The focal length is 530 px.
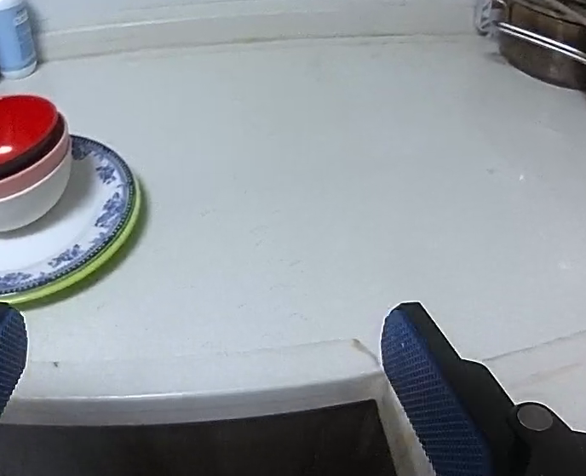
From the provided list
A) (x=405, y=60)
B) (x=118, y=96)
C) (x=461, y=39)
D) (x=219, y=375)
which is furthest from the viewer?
(x=461, y=39)

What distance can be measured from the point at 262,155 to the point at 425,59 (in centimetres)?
32.9

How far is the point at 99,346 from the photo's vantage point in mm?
325

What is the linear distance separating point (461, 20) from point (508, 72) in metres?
0.145

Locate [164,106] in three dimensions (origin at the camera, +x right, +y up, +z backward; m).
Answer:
(-0.143, 0.148, -0.566)

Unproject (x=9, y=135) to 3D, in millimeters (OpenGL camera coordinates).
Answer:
(-238, 82, -391)

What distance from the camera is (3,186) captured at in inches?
12.69

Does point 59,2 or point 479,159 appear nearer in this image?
point 479,159

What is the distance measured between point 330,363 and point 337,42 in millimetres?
528

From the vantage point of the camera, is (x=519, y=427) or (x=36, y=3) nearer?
(x=519, y=427)

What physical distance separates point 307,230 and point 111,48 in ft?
1.469

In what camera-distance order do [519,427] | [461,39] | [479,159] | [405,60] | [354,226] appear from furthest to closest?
[461,39]
[405,60]
[479,159]
[354,226]
[519,427]

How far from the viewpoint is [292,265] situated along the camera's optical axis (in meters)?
0.393

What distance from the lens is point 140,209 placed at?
1.419 ft

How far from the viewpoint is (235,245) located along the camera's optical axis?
0.405 meters

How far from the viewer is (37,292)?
32.7 cm

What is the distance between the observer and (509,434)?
7.9cm

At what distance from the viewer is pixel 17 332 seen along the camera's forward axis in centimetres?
10.2

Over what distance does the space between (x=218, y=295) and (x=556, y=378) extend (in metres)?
0.244

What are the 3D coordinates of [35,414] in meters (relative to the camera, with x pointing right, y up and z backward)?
(-0.160, -0.120, -0.299)

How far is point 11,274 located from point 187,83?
35.6cm

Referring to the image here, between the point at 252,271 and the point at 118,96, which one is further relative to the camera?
the point at 118,96

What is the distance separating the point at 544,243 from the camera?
1.359ft
